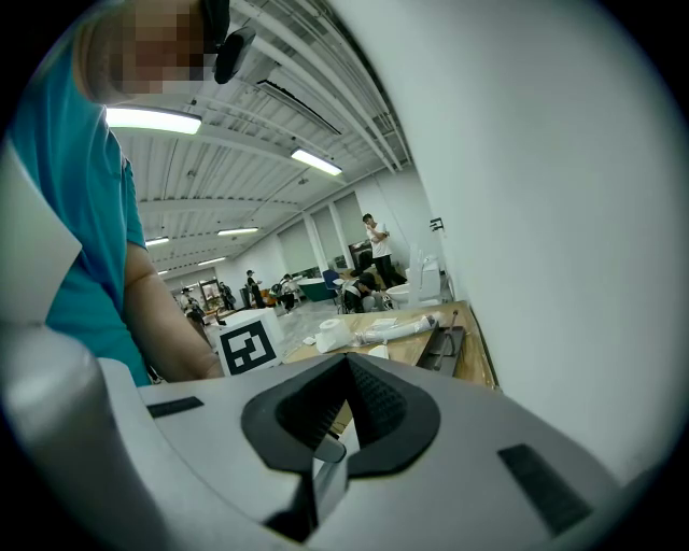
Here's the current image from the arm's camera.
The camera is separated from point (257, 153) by 6 feet.
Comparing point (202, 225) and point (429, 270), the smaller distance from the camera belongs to point (429, 270).
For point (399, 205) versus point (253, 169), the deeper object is point (399, 205).
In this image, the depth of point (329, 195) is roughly 14 feet.
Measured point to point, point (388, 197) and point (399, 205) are 1 foot apart.
